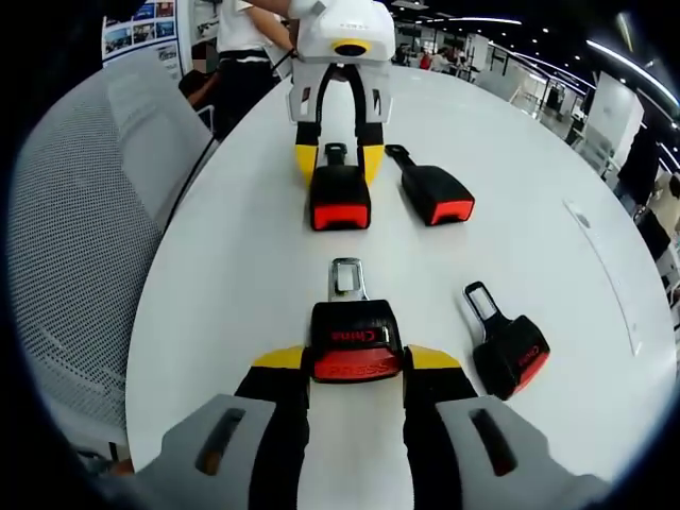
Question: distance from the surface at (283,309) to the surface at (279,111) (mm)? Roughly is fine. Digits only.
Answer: 467

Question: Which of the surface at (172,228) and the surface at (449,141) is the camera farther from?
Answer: surface at (449,141)

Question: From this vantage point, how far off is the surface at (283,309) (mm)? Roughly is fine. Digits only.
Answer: 147

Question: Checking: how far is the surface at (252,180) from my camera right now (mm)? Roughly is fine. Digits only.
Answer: 243

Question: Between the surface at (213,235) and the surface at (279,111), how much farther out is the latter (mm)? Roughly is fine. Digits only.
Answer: 232

